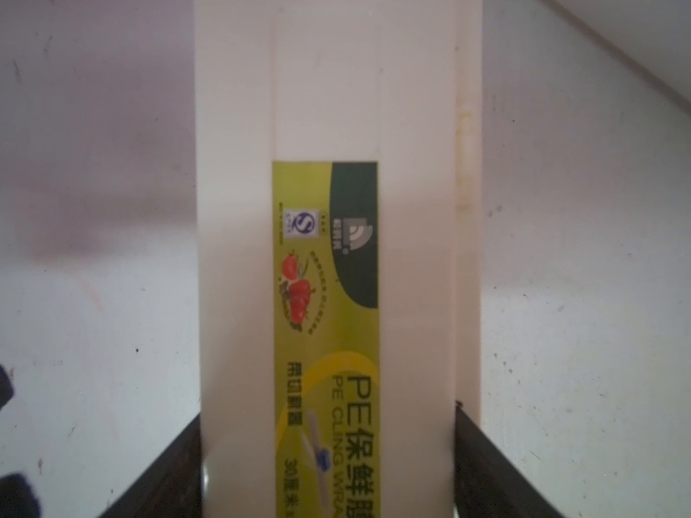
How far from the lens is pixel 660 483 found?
0.562 ft

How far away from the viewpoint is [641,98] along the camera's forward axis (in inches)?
6.63

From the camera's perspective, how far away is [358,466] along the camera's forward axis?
85 mm

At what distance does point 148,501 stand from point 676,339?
0.829 ft

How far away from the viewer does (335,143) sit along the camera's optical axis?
84mm

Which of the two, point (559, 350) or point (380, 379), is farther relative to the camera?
point (559, 350)

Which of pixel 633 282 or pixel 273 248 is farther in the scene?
pixel 633 282

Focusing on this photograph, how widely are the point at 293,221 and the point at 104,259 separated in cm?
17.6

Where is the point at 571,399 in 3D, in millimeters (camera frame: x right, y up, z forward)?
(131, -76, 173)

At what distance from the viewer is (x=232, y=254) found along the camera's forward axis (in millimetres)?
82

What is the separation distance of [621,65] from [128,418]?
359mm

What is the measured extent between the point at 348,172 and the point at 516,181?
13.4 cm

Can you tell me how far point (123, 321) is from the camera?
0.185 m

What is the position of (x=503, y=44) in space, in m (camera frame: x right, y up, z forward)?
(0.092, 0.117, 0.172)

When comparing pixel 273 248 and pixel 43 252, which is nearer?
pixel 273 248

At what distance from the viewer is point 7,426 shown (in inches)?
7.50

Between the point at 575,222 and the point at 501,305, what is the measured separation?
2.39 inches

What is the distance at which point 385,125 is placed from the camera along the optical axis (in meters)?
0.085

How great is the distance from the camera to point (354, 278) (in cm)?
8.4

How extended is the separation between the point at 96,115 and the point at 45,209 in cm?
6.8

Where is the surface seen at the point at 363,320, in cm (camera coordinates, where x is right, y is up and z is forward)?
(0.5, -1.7, 8.5)
